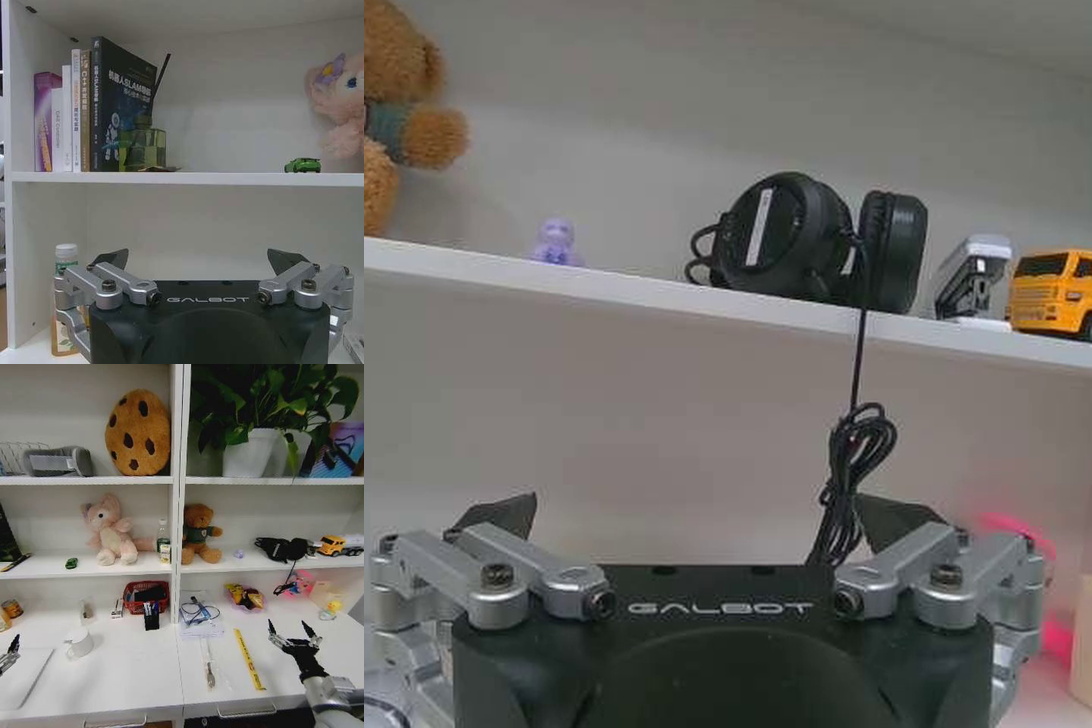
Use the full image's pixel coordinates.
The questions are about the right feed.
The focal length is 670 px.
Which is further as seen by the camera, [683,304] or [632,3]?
[632,3]

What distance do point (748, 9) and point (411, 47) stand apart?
1.091 feet

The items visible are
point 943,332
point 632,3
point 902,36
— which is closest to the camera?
point 943,332

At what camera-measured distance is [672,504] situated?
2.217ft

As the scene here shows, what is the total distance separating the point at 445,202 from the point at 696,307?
31.5 centimetres

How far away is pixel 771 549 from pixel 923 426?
215 millimetres

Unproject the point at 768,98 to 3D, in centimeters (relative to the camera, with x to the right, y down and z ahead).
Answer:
(4.1, -27.2, 68.5)

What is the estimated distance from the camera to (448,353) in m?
0.600

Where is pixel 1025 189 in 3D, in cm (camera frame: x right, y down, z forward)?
(33.5, -19.8, 78.4)

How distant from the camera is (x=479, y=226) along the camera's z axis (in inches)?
23.85

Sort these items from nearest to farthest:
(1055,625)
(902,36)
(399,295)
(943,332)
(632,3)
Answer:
1. (943,332)
2. (399,295)
3. (632,3)
4. (902,36)
5. (1055,625)

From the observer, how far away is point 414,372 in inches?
23.31

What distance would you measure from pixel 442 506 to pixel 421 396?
4.14 inches

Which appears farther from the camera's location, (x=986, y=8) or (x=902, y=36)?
(x=902, y=36)

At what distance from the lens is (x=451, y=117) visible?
1.662 ft

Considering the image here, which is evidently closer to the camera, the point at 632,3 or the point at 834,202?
the point at 834,202

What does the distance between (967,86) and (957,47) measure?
0.143ft

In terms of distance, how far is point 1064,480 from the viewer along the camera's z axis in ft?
2.682

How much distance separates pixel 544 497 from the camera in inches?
24.96

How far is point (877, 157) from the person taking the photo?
726mm

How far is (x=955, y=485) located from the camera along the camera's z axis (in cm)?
77.5

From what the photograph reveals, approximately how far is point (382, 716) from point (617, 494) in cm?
27.8

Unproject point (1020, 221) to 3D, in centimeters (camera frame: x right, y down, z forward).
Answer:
(32.9, -16.2, 78.5)
